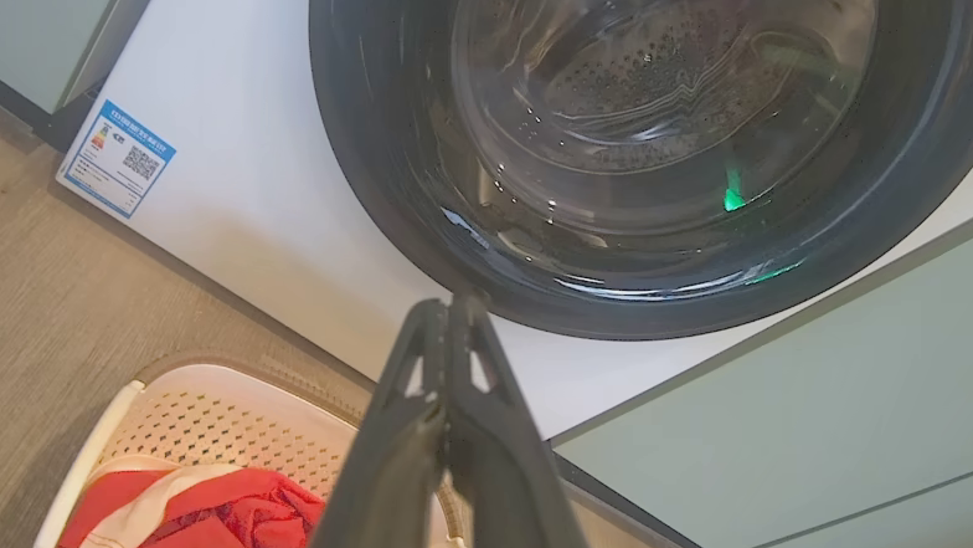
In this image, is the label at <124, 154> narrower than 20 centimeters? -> yes
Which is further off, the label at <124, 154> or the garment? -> the label
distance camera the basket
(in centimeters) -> 48.0 centimeters
